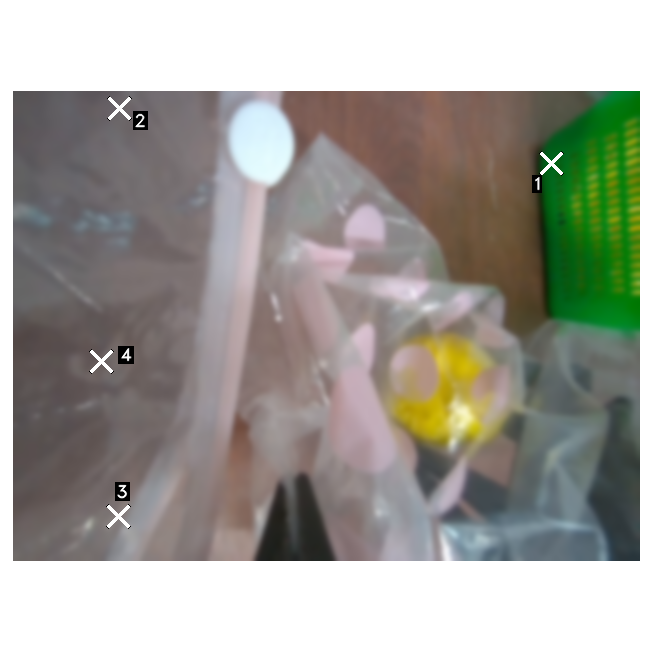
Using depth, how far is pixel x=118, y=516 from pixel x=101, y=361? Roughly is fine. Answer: About 6 cm
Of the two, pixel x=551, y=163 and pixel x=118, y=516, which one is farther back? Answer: Pixel x=551, y=163
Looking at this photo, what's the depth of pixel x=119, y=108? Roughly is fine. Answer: About 10 cm
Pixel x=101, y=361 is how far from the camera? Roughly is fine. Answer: About 10 cm
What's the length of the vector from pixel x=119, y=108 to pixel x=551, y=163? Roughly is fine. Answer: About 37 cm
